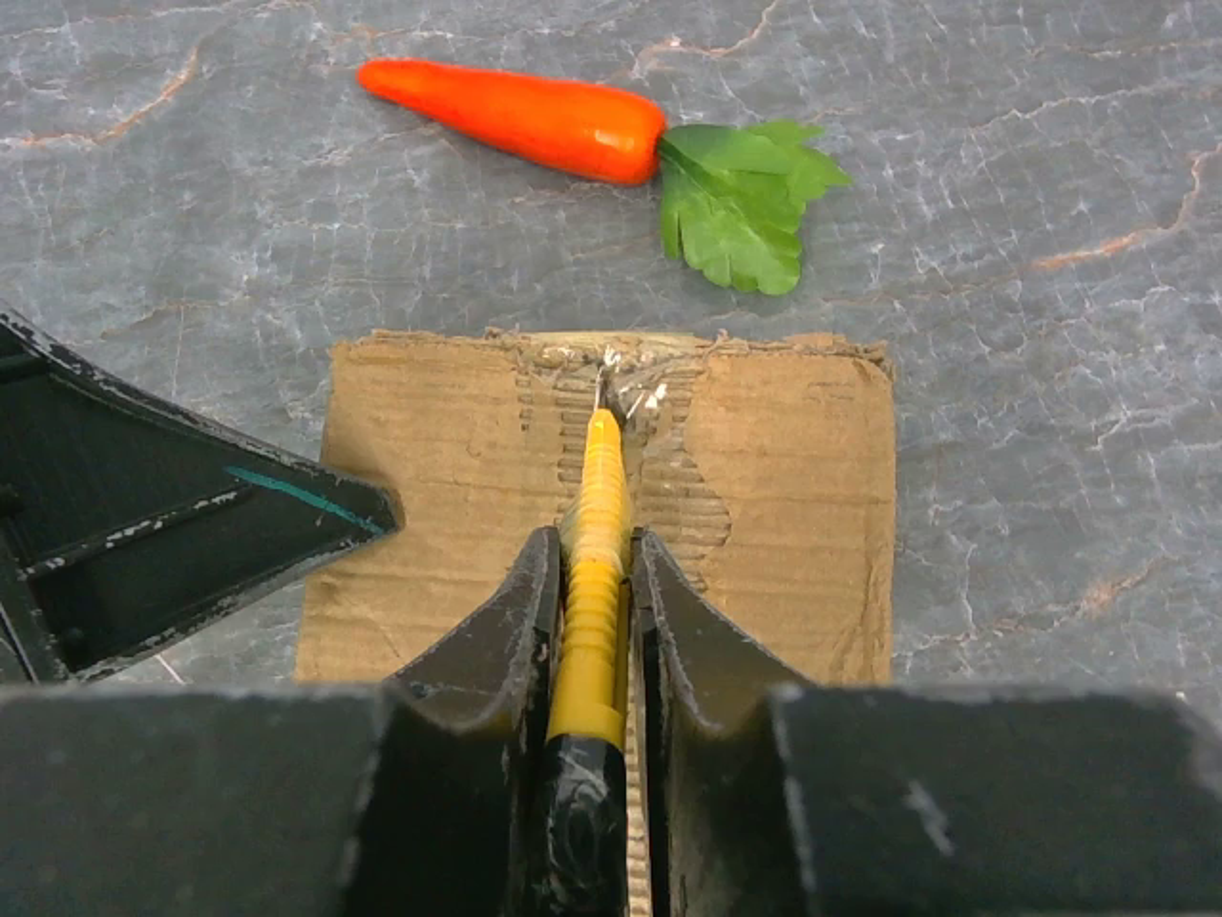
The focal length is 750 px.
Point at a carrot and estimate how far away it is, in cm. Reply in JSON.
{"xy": [583, 128], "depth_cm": 36.7}
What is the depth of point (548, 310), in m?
0.388
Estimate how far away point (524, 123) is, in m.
0.375
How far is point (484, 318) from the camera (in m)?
0.389
